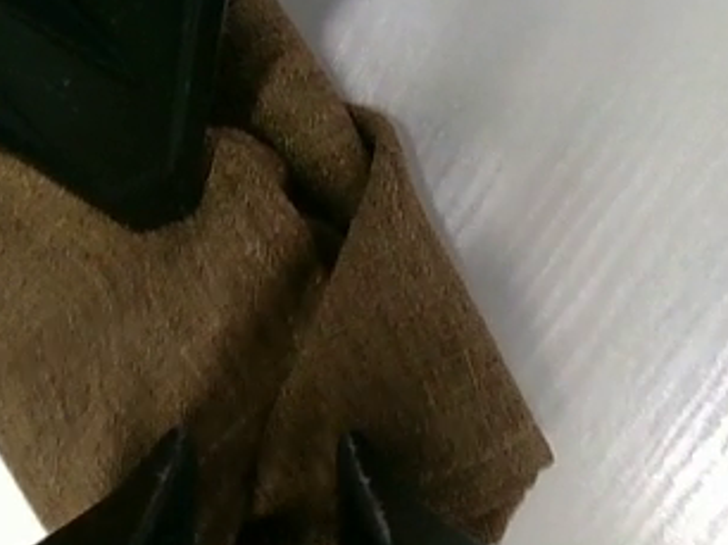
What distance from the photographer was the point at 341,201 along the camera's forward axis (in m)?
0.150

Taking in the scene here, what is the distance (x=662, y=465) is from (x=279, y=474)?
0.063 metres

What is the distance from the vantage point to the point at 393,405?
0.480ft

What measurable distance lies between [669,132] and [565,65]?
0.063 feet

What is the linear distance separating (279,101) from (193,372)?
4.5 cm

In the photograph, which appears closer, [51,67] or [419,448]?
[51,67]

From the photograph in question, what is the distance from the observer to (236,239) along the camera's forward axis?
0.146 metres

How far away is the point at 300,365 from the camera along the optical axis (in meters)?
0.145

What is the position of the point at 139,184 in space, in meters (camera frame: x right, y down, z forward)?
(-0.034, -0.013, 0.139)

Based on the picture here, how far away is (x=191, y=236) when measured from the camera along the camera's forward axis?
14.8 centimetres

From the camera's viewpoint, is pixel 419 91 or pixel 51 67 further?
pixel 419 91

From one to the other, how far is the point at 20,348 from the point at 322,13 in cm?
7.7

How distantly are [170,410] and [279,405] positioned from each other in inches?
0.70

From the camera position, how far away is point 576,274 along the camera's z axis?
0.155 m

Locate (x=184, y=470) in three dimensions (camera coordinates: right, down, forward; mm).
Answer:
(-25, 28, 127)

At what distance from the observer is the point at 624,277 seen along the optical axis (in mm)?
154

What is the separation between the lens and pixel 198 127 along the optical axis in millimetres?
132

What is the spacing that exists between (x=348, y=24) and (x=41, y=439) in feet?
0.287

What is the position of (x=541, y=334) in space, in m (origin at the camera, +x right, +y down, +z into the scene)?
(0.029, 0.010, 0.157)

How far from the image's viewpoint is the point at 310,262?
0.483 ft
